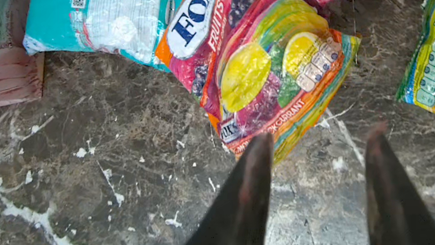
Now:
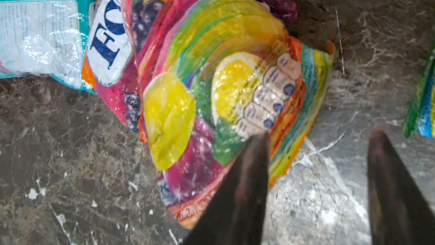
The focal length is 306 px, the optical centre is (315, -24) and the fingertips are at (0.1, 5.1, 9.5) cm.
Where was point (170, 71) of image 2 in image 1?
[255, 41]
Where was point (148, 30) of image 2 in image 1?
[242, 15]
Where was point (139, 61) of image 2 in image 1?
[231, 35]
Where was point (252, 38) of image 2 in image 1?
[312, 25]
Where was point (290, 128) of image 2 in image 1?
[329, 84]
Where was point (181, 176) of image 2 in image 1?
[250, 114]
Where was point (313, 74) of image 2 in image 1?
[349, 49]
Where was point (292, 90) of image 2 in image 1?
[336, 57]
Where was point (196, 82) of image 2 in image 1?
[274, 49]
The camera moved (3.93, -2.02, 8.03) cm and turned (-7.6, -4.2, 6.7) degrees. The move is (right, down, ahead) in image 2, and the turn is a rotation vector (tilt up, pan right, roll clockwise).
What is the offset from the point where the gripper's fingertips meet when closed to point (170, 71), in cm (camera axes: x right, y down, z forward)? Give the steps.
In image 1: (255, 41)
Lens distortion: small
With the camera's turn undone = (255, 41) rotated by (7.6, 4.2, -6.7) degrees = (284, 4)
Disparity in x = 284 - 170 = 114 px
Pixels from centre = 284 - 315 = -31 px
Depth = (focal length · move right - pixels from centre · move ahead) / disparity = (306 · 3.93 - (-31) · 8.03) / 114 = (1202.58 - (-248.93)) / 114 = 1451.51 / 114 = 12.7 cm
Right of the camera ≈ -6.0 cm
Down from the camera ≈ 3.7 cm
From the fingertips = (right, down, depth) - fingertips = (-6.0, 3.7, 12.7) - (0.1, 5.1, 9.5) = (-6.1, -1.4, 3.2) cm
Would closing now pinch that exact spot? no
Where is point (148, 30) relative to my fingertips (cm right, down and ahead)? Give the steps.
In image 1: (242, 15)
Lens distortion: small
With the camera's turn undone = (242, 15) rotated by (7.6, 4.2, -6.7) degrees = (268, -19)
Disparity in x = 268 - 148 = 120 px
Pixels from centre = 268 - 315 = -47 px
Depth = (focal length · move right - pixels from centre · move ahead) / disparity = (306 · 3.93 - (-47) · 8.03) / 120 = (1202.58 - (-377.41)) / 120 = 1579.99 / 120 = 13.2 cm
Right of the camera ≈ -7.3 cm
Down from the camera ≈ 2.2 cm
From the fingertips = (right, down, depth) - fingertips = (-7.3, 2.2, 13.2) - (0.1, 5.1, 9.5) = (-7.4, -2.9, 3.7) cm
Would closing now pinch that exact spot? no
